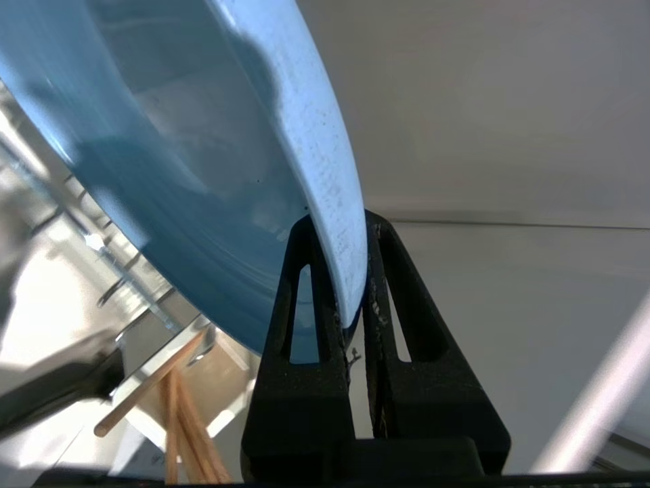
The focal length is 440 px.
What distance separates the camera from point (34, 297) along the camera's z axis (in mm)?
769

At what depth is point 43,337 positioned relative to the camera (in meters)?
0.78

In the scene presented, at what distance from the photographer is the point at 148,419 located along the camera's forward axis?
30.7cm

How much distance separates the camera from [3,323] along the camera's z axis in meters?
0.75

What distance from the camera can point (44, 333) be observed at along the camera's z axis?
0.78 m

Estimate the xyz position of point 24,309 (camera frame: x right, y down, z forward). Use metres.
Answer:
(-0.539, 0.117, 0.763)

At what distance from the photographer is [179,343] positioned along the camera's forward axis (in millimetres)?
309

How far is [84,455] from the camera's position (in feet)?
1.94

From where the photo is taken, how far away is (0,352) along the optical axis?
0.75 metres

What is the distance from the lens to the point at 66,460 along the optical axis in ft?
1.91
